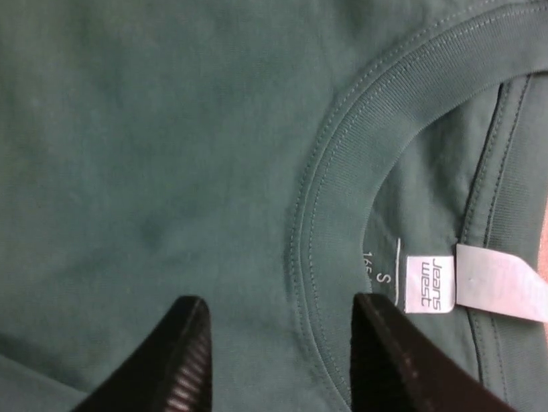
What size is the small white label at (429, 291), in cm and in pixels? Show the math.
Actual size ≈ 2.0 cm
Endpoints: (429, 256), (429, 313)
Size in the image = 313 - 256 = 57 px
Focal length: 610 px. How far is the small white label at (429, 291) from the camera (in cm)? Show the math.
Depth = focal length * actual size / size in the image = 610 * 2.0 / 57 = 21.4 cm
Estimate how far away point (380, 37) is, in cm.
21.0
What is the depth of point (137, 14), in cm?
20.0
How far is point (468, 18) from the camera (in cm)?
20.9
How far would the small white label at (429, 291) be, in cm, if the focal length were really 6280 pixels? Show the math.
Depth = focal length * actual size / size in the image = 6280 * 2.0 / 57 = 220.4 cm
